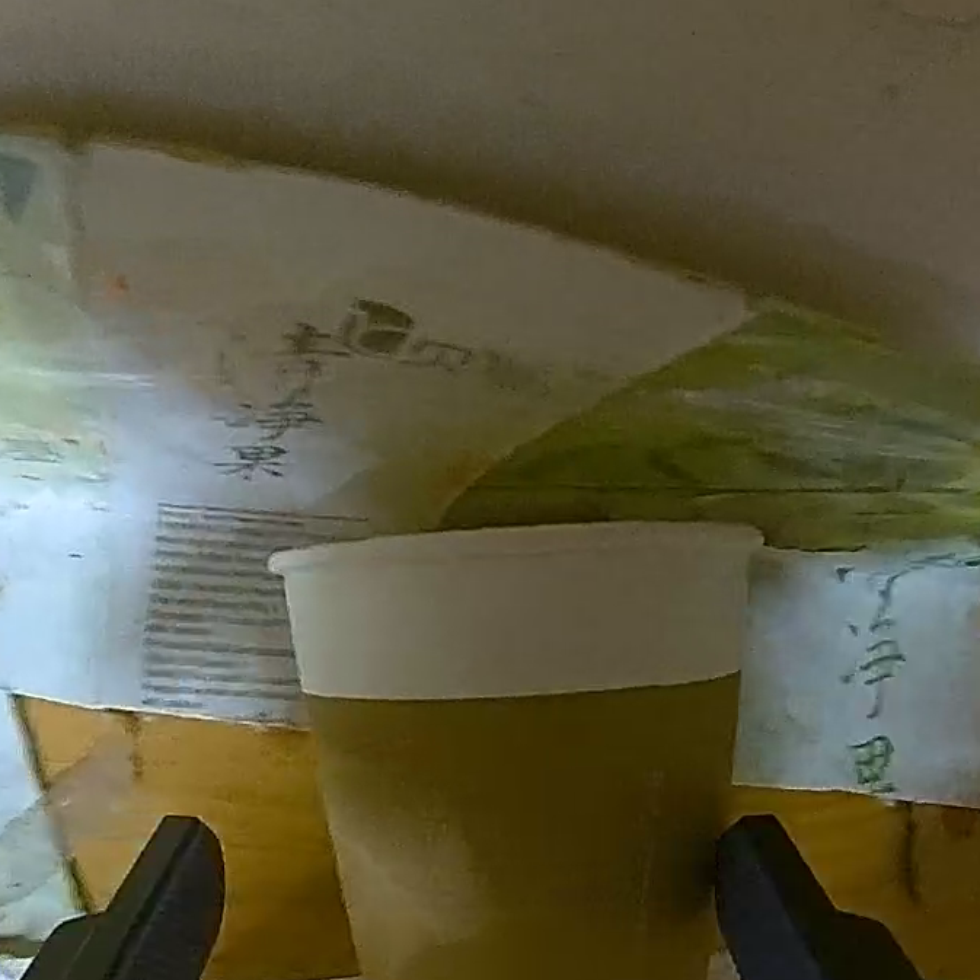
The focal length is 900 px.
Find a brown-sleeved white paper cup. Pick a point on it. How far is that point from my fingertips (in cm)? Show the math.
Where the fingertips would meet: pixel (460, 835), depth: about 13.1 cm
Brown-sleeved white paper cup: pixel (519, 702), depth: about 10.5 cm
Forward = object depth - fingertip depth = 10.5 - 13.1 = -2.6 cm
Right of the fingertips: about 0.7 cm
Down from the fingertips: about -2.3 cm
Distance = sqrt(forward^2 + right^2 + down^2) = sqrt((-2.6)^2 + 0.7^2 + (-2.3)^2) = 3.5 cm
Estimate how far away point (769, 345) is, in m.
0.084
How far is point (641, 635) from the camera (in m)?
0.106
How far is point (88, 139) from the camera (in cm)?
5.7
